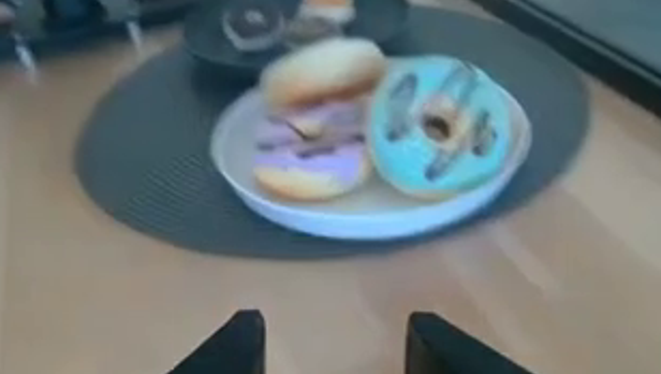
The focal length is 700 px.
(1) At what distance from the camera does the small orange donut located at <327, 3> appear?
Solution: 0.620 meters
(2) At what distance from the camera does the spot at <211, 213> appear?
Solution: 0.421 meters
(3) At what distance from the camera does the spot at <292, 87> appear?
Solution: 0.455 meters
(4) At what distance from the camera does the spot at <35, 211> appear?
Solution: 0.442 meters
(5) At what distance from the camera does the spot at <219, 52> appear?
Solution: 0.582 meters
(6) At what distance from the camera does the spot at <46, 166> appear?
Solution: 0.487 meters
